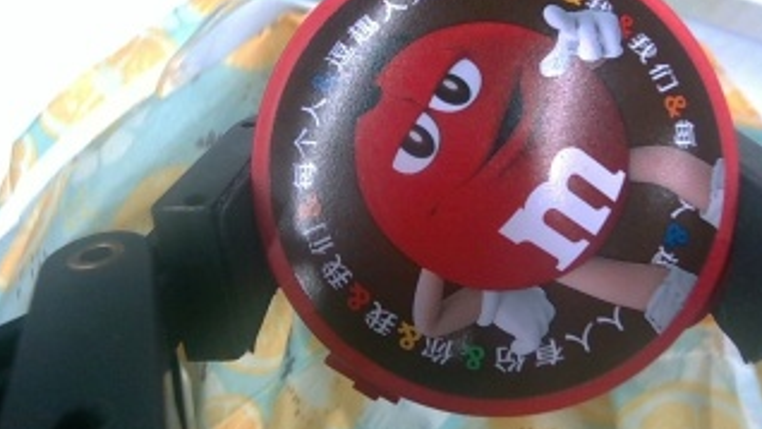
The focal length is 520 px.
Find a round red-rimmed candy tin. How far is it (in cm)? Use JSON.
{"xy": [494, 147], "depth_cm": 8.3}
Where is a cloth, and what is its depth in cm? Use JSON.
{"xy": [125, 128], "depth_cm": 16.1}
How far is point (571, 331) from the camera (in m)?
0.081
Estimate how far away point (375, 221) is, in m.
0.085
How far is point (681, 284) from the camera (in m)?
0.080
